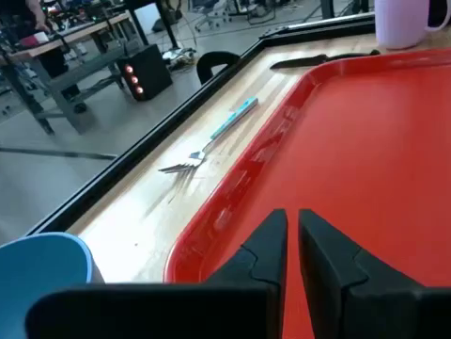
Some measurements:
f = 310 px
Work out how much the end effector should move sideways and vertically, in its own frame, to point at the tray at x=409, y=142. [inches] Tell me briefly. It's 5 inches right and 1 inch down.
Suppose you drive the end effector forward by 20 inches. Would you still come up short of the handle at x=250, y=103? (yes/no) no
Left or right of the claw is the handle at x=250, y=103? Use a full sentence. With the gripper as reference, the handle at x=250, y=103 sits to the left.
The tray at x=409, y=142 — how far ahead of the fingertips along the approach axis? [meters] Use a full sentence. The forward distance from the fingertips along the tool axis to the tray at x=409, y=142 is 0.21 meters.
